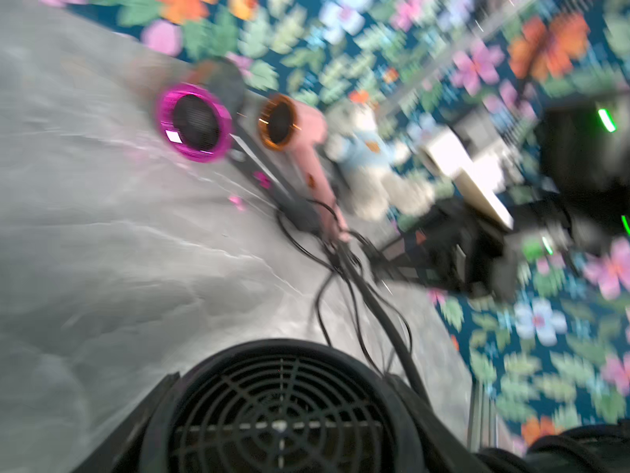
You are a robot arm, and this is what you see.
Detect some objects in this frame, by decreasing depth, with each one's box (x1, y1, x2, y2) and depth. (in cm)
1. white plush toy: [324, 99, 434, 220]; 57.5 cm
2. pink hair dryer: [258, 94, 347, 240]; 39.9 cm
3. black and magenta hair dryer: [156, 58, 320, 234]; 27.0 cm

